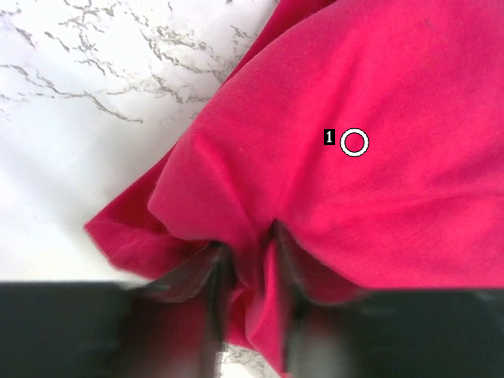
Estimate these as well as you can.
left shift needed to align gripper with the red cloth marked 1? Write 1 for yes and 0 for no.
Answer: 0
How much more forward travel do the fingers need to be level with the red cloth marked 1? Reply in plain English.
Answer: The axial distance from the jaws to the red cloth marked 1 is 19 millimeters.
